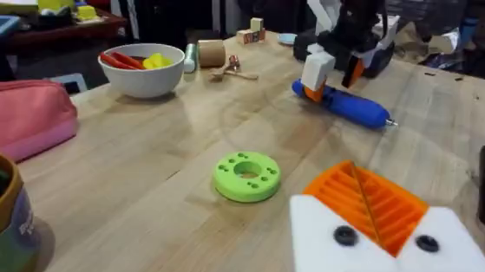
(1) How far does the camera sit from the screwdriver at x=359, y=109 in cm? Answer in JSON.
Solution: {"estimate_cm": 56.1}
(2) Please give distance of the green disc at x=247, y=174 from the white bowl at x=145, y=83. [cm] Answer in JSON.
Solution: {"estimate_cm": 27.3}
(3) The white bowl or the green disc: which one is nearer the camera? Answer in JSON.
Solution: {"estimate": "green disc"}
